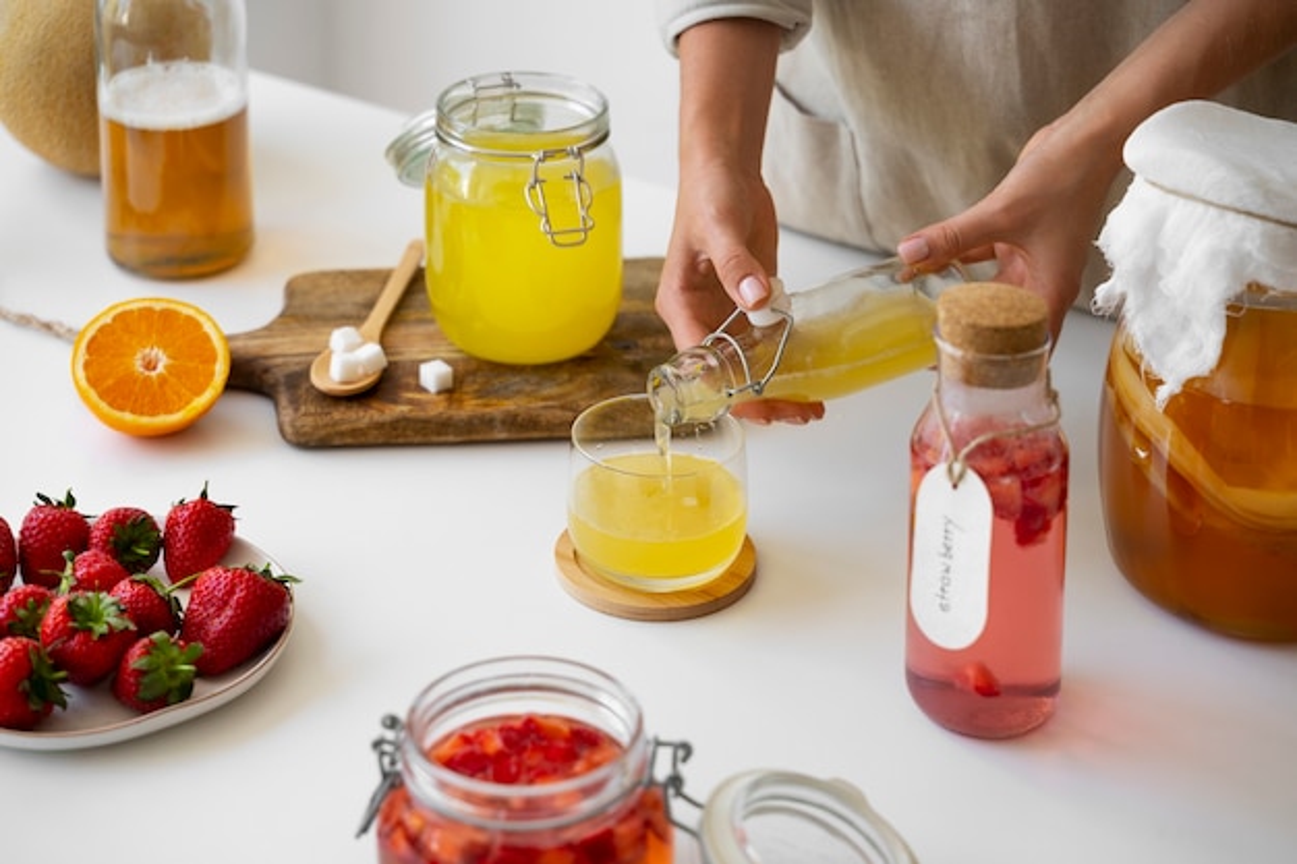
**would the glass bottle with cork stopper be more than 0.03 m across**
Yep

**need width of the orange half**
I'd say 0.08 m.

**Which is closer to where the photo was taken from, the glass of yellow juice at pixel column 655, row 496 or the swing-top glass jar at pixel column 519, row 214?**
The glass of yellow juice is nearer the lens.

